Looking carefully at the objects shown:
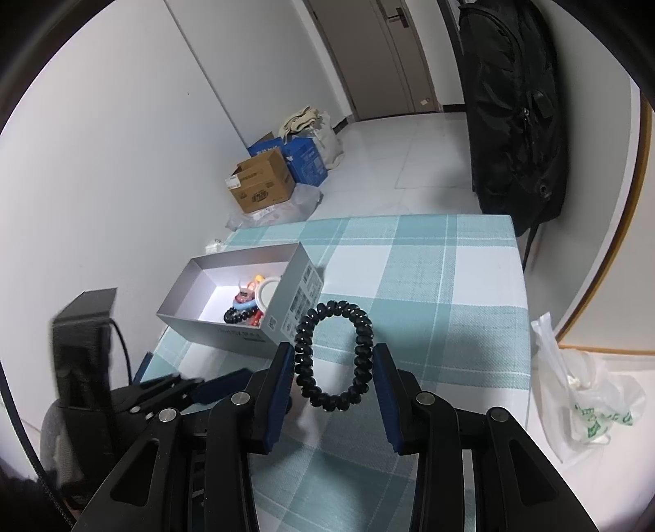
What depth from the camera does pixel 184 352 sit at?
0.914 feet

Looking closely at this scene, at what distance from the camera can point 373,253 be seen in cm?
27.9

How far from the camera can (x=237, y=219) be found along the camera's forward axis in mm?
1156

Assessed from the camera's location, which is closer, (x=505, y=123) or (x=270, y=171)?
(x=505, y=123)

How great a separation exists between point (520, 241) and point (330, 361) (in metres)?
0.64

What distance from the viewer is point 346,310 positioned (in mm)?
131

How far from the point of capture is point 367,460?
0.474 ft

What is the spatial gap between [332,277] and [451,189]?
0.96 m

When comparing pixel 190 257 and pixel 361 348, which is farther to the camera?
pixel 190 257

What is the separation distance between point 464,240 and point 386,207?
855mm

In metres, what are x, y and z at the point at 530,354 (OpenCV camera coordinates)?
(0.150, 0.053, 0.144)

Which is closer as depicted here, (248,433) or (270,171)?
(248,433)

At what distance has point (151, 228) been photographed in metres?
0.82

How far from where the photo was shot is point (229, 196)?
3.763 ft

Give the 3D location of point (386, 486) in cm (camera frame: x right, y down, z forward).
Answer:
(3.5, 13.6, 12.7)

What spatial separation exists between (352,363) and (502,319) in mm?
131

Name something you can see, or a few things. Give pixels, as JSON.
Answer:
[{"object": "black coiled hair tie", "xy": [332, 356]}]

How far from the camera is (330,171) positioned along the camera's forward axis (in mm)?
1466
